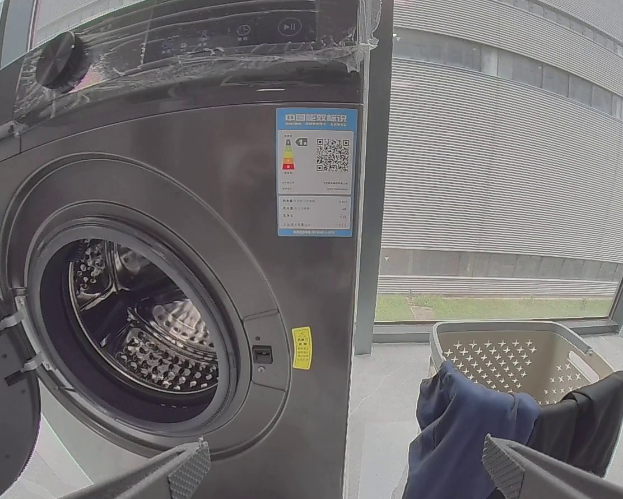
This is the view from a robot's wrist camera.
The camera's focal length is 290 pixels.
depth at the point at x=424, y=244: 107.1 centimetres
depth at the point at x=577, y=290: 109.0 centimetres
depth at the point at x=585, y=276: 107.0 centimetres
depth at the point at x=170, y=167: 25.7 centimetres
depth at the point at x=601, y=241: 101.2 centimetres
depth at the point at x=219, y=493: 40.3 centimetres
